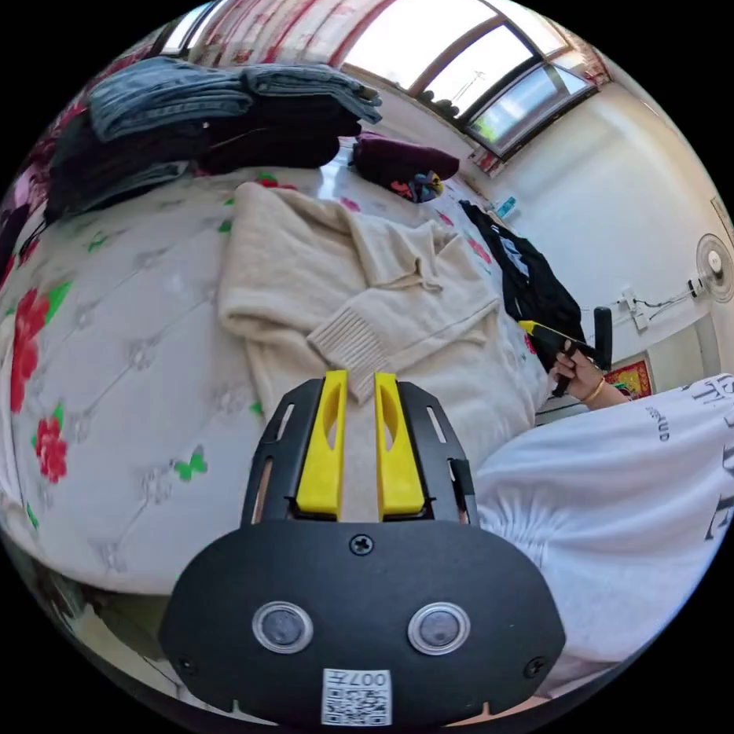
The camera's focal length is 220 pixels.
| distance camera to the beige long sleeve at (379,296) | 31 cm. |
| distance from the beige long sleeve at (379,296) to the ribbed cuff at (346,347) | 10 cm. |
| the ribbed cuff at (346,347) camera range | 26 cm. |
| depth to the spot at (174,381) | 19 cm. |
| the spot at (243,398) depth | 22 cm. |
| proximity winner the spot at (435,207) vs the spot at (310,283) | The spot at (310,283). |
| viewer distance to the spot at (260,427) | 22 cm. |
